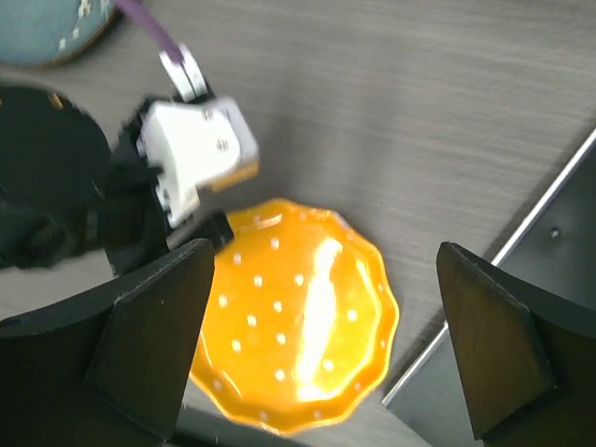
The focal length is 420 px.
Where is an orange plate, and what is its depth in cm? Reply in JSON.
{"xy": [302, 317], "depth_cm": 36.9}
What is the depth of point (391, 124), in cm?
37.9
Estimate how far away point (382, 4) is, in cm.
38.8
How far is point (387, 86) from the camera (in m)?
0.382
